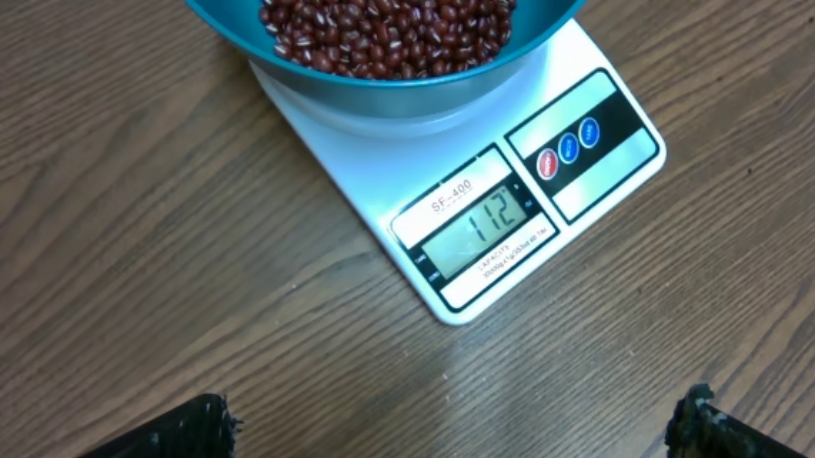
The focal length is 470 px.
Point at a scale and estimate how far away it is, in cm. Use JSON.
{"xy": [480, 183], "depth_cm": 22.6}
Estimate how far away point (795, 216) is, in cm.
26.4
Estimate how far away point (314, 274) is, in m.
0.231
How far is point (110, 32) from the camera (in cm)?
24.0
